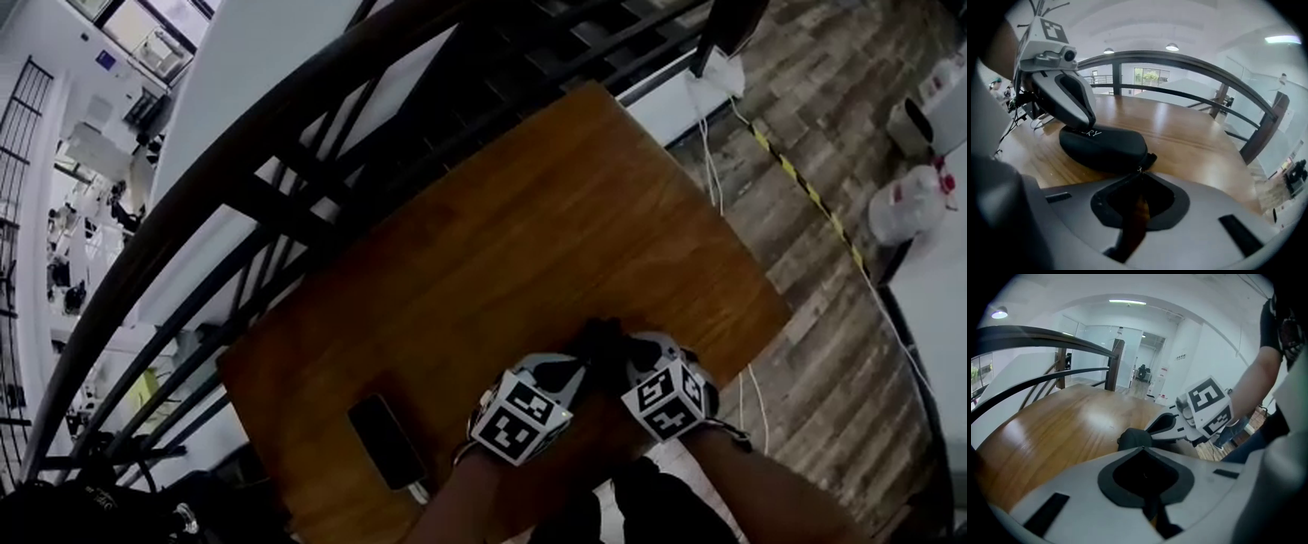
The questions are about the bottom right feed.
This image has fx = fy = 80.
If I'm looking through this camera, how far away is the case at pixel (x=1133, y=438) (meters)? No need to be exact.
0.14 m
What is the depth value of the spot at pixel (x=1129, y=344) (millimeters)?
2573 mm
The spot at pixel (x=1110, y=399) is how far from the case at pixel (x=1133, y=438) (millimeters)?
261 mm
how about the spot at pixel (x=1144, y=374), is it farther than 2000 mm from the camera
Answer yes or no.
yes
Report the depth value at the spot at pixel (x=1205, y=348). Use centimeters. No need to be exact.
99 cm
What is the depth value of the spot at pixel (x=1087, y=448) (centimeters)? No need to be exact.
14 cm
